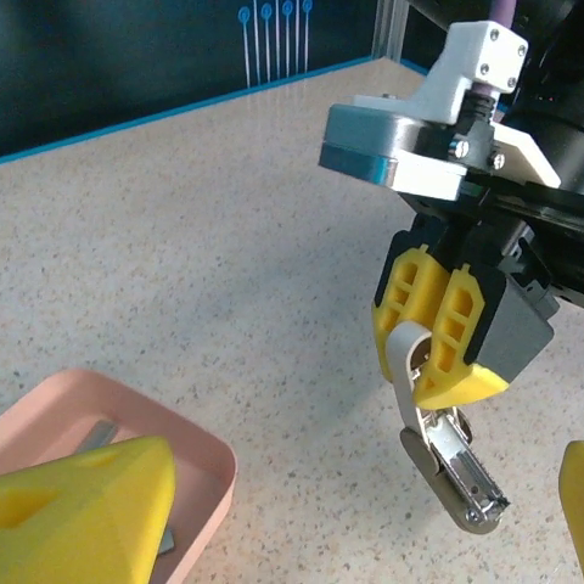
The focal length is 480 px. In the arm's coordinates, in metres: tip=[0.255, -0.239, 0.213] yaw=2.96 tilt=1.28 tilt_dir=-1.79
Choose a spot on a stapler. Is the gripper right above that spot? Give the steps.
Stapler: pixel (462, 475)
Going straight down, the gripper lands: below the image
Offset right in the image ≈ 0.066 m
Offset up in the image ≈ 0.063 m
Image right, in the arm's axes = (cos(yaw), sin(yaw)) = (cos(2.96), sin(2.96)) = (-0.984, 0.181)
Image up, in the arm's axes = (-sin(yaw), cos(yaw)) = (-0.181, -0.984)
Move = offset right × image right + offset up × image up = 0.066 × (-0.984, 0.181) + 0.063 × (-0.181, -0.984) = (-0.076, -0.050) m
New position = tip + move = (0.255, -0.239) + (-0.076, -0.050) = (0.179, -0.289) m
Distance to move = √((-0.076)² + (-0.050)²) = 0.091 m
Lined up (within 0.02 m)? 0.091 ≥ 0.02, so no
